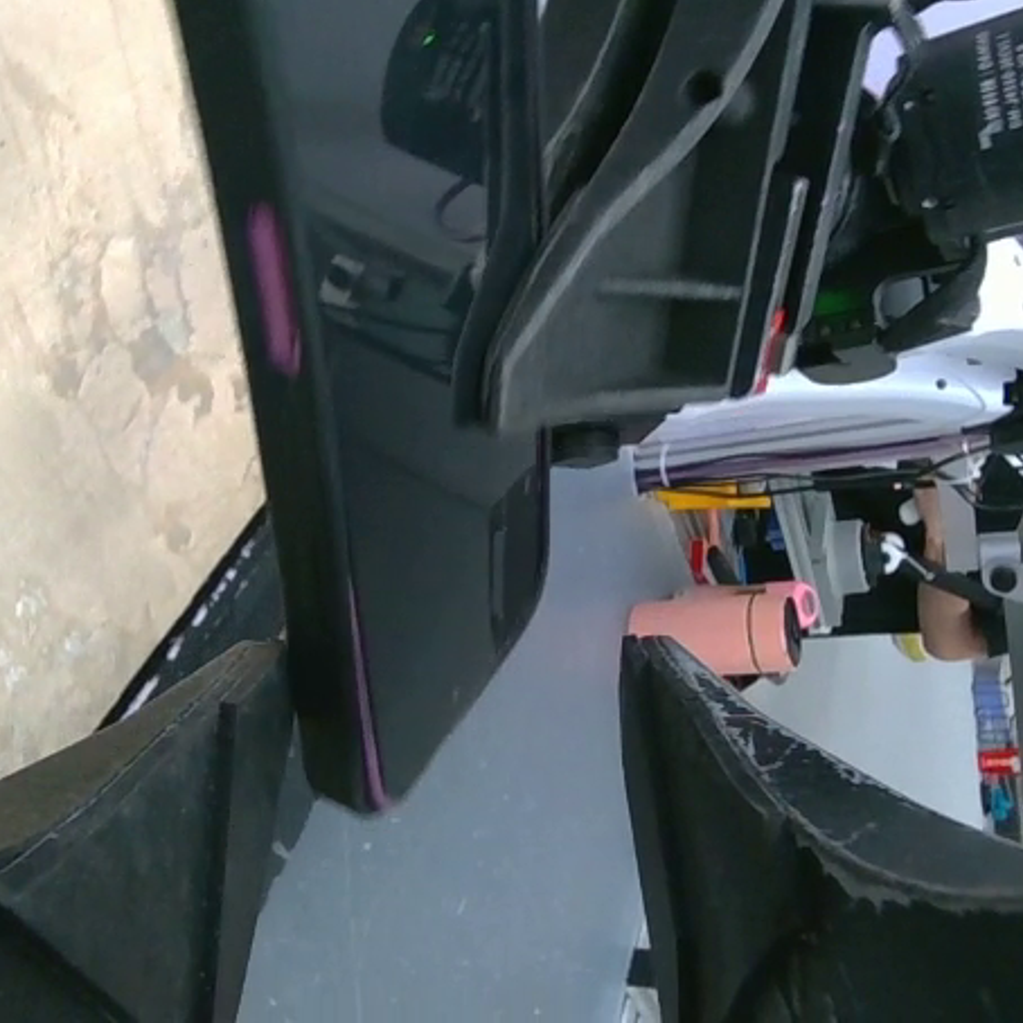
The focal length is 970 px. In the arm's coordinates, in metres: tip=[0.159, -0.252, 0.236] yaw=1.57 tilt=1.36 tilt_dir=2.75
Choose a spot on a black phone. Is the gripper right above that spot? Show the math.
Black phone: at (345, 52)
Where the gripper would land: (407, 658)
Offset right in the picture ≈ -0.057 m
Offset up in the picture ≈ 0.059 m
Picture right, in the arm's axes = (cos(yaw), sin(yaw)) = (cos(1.57), sin(1.57)) = (0.001, 1.000)
Picture up, in the arm's axes = (-sin(yaw), cos(yaw)) = (-1.000, 0.001)
Move = offset right × picture right + offset up × picture up = -0.057 × (0.001, 1.000) + 0.059 × (-1.000, 0.001) = (-0.059, -0.057) m
New position = tip + move = (0.159, -0.252) + (-0.059, -0.057) = (0.100, -0.309) m
Distance to move = √((-0.059)² + (-0.057)²) = 0.082 m
Lined up (within 0.02 m)? 0.082 ≥ 0.02, so no
